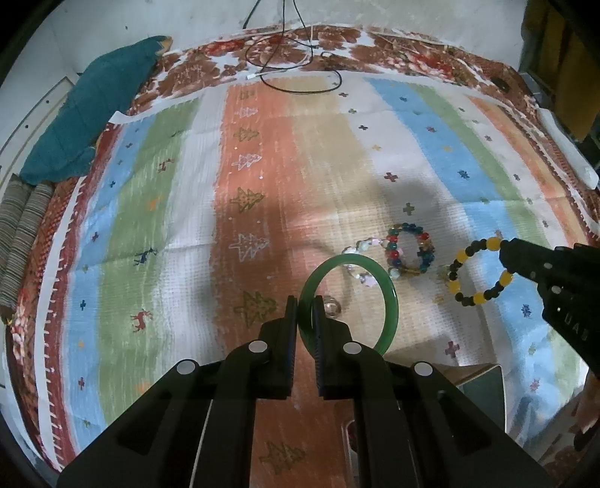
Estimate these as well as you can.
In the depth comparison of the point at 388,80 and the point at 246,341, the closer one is the point at 246,341.
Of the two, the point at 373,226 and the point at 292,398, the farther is the point at 373,226.
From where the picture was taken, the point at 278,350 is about 7.9 cm away.
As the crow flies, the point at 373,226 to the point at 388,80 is 45.0 cm.
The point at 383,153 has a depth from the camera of 30.5 cm.
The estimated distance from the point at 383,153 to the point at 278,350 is 31.3 cm.
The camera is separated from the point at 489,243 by 14.0 cm.
